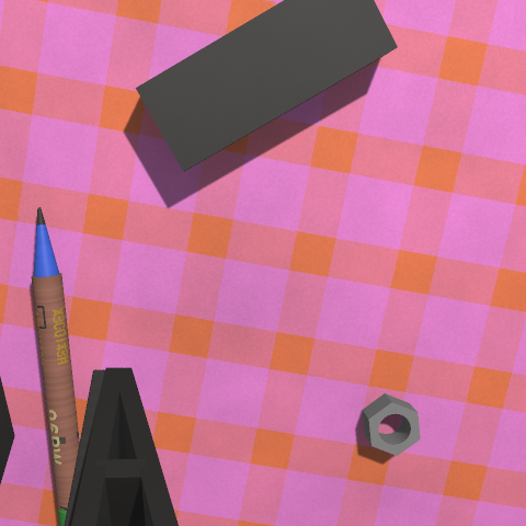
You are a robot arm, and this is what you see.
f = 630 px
Is 0.3 meters more than the distance from the fingertips to the nut?
Yes
How far does the block sit to either side of the jaws? I need it in meters.
It comes to 0.041 meters right.
Is the pen less than 0.16 meters from the gripper's fingertips?
Yes
The spot at (181, 66) is on the left or the right of the end effector?
Right!
Work out how far the gripper fingertips are from the spot at (159, 30). I need it in meters.
The fingertips are 0.136 meters from the spot at (159, 30).
What's the depth to the block? I need it in meters.
About 0.179 meters from the camera.
